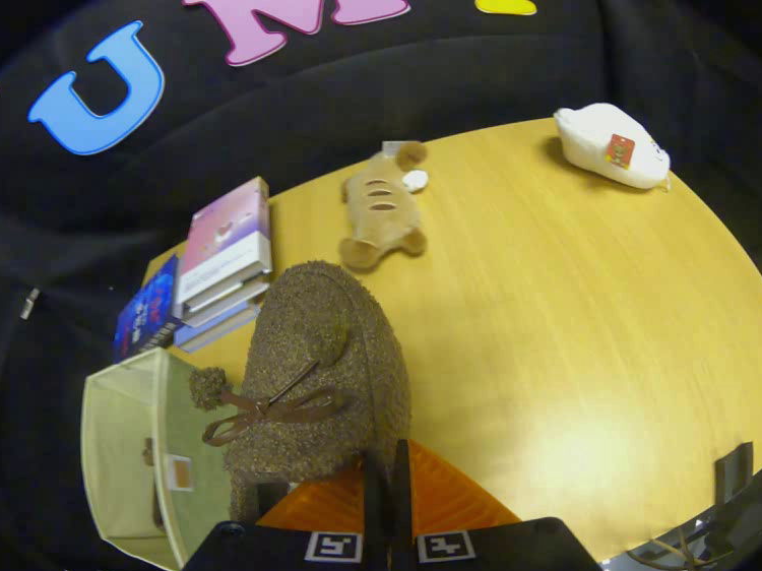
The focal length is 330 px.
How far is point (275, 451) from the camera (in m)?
0.111
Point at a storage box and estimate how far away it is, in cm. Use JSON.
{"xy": [134, 462], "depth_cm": 31.5}
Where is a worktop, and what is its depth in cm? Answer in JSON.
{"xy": [578, 340], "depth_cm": 31.8}
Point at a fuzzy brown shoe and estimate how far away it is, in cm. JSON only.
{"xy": [319, 382], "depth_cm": 13.3}
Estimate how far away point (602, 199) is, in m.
0.390
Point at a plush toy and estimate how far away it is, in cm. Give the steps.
Position in the image: (381, 208)
Endpoints: (346, 207), (418, 207)
Size in pixels = 418 - 346 = 72 px
Actual size ≈ 9.9 cm
Depth = focal length * actual size / size in pixels = 330 * 9.9 / 72 = 45.4 cm
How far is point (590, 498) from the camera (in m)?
0.233
